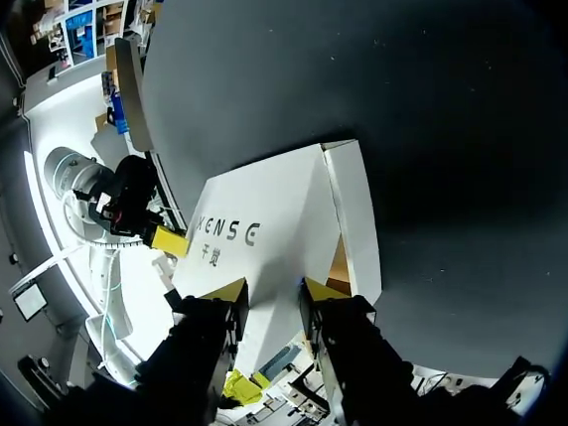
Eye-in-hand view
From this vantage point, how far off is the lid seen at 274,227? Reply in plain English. The distance between the camera and the lid seen at 274,227 comes out to 118mm.
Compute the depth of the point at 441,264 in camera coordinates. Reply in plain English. In camera coordinates, the point at 441,264 has a depth of 119mm.
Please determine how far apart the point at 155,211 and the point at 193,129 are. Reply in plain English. Measured point to point, the point at 155,211 and the point at 193,129 are 1144mm apart.
